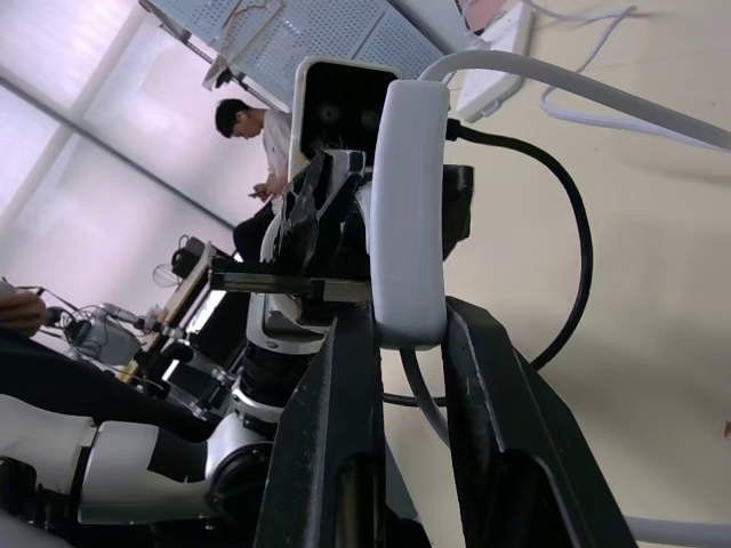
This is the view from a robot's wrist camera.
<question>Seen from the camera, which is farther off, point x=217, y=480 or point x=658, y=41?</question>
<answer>point x=658, y=41</answer>
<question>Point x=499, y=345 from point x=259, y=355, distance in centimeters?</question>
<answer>roughly 25.6 centimetres</answer>
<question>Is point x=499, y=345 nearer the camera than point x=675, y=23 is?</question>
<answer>yes</answer>
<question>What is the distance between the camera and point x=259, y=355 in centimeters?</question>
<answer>roughly 30.9 centimetres</answer>
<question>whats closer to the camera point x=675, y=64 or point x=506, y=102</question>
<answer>point x=675, y=64</answer>
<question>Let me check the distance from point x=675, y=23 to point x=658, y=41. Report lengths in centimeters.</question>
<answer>roughly 1.7 centimetres</answer>
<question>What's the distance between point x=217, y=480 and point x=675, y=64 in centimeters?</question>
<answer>roughly 44.4 centimetres</answer>
